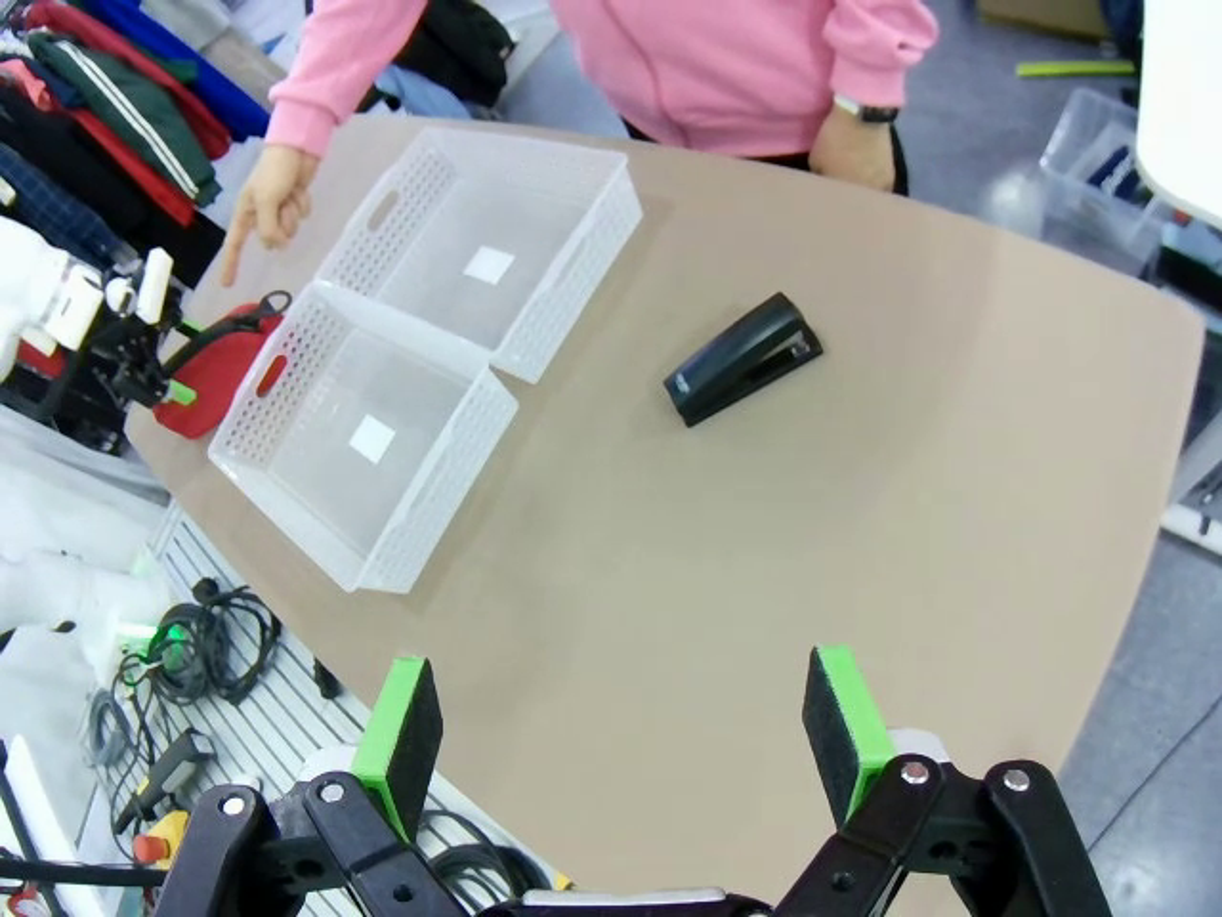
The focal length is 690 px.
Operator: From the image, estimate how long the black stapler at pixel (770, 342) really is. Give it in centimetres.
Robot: approx. 11.0 cm
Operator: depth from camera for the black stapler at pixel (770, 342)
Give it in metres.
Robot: approx. 0.474 m
